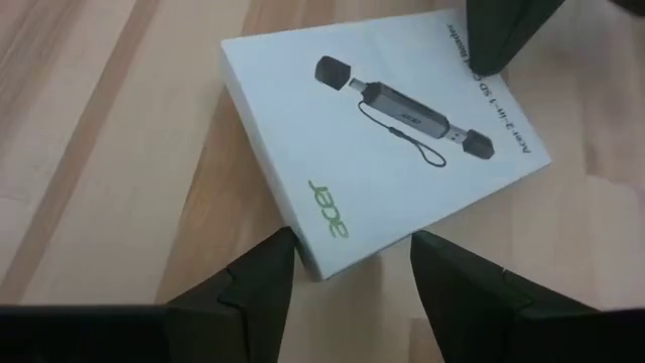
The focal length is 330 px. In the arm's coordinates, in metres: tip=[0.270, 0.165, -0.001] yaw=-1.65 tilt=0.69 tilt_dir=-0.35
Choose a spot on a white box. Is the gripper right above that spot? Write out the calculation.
White box: at (361, 193)
Where the gripper would land: (355, 237)
Error right in the picture ≈ 0.002 m
Error up in the picture ≈ 0.015 m
Picture right, in the arm's axes = (cos(yaw), sin(yaw)) = (cos(-1.65), sin(-1.65)) = (-0.079, -0.997)
Picture up, in the arm's axes = (-sin(yaw), cos(yaw)) = (0.997, -0.079)
Move = error right × picture right + error up × picture up = 0.002 × (-0.079, -0.997) + 0.015 × (0.997, -0.079) = (0.015, -0.003) m
Goal = tip + move = (0.270, 0.165) + (0.015, -0.003) = (0.285, 0.162) m
Length of the move = √(0.015² + (-0.003)²) = 0.015 m
Lined up (within 0.02 m)? 0.015 < 0.02, so yes
